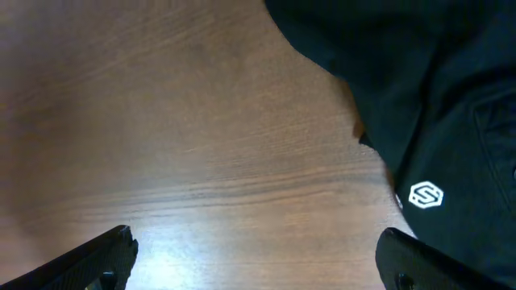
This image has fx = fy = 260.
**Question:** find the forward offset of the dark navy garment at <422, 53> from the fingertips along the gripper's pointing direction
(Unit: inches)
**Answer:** 4.7 in

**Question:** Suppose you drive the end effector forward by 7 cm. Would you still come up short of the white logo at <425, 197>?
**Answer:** yes

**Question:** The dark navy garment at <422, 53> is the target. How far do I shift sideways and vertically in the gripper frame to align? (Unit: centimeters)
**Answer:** right 11.5 cm / up 5.4 cm

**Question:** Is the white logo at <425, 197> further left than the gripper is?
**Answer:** no

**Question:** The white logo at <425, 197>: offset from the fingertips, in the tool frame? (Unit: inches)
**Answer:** right 5.1 in / down 2.0 in / forward 3.7 in

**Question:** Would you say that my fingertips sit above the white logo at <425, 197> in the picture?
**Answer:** no

